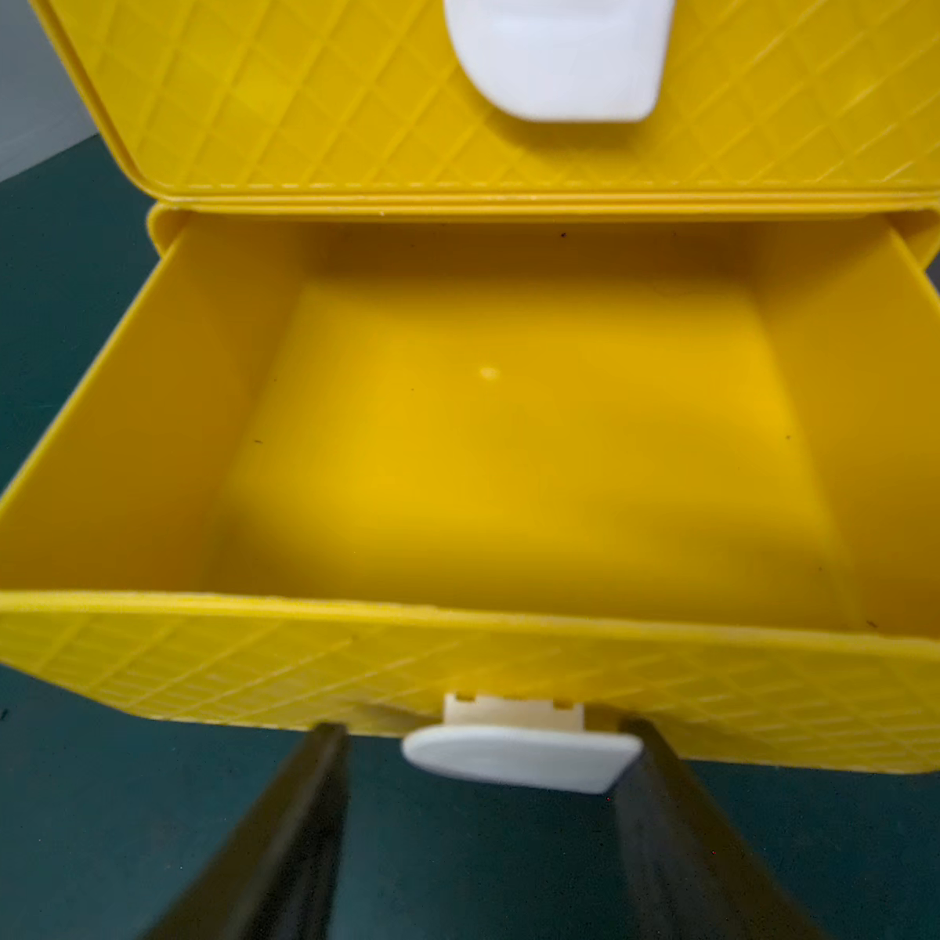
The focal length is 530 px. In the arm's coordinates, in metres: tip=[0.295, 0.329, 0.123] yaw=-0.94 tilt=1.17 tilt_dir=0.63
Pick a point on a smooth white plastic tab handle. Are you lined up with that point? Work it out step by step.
Smooth white plastic tab handle: at (518, 757)
Going straight down, the gripper lands at: (488, 767)
Gap right in the image ≈ 0.004 m
Gap up in the image ≈ 0.001 m
Image right, in the arm's axes = (cos(yaw), sin(yaw)) = (cos(-0.94), sin(-0.94)) = (0.590, -0.808)
Image up, in the arm's axes = (-sin(yaw), cos(yaw)) = (0.808, 0.590)
Move = gap right × image right + gap up × image up = 0.004 × (0.590, -0.808) + 0.001 × (0.808, 0.590) = (0.003, -0.003) m
Goal = tip + move = (0.295, 0.329) + (0.003, -0.003) = (0.298, 0.326) m
Distance to move = √(0.003² + (-0.003)²) = 0.004 m
Lined up (within 0.02 m)? 0.004 < 0.02, so yes
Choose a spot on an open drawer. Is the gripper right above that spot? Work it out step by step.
Open drawer: at (514, 455)
Going straight down, the gripper lands at: (488, 767)
Gap right in the image ≈ 0.011 m
Gap up in the image ≈ 0.090 m
Image right, in the arm's axes = (cos(yaw), sin(yaw)) = (cos(-0.94), sin(-0.94)) = (0.590, -0.808)
Image up, in the arm's axes = (-sin(yaw), cos(yaw)) = (0.808, 0.590)
Move = gap right × image right + gap up × image up = 0.011 × (0.590, -0.808) + 0.090 × (0.808, 0.590) = (0.079, 0.044) m
Goal = tip + move = (0.295, 0.329) + (0.079, 0.044) = (0.374, 0.373) m
Distance to move = √(0.079² + 0.044²) = 0.090 m
Lined up (within 0.02 m)? 0.090 ≥ 0.02, so no
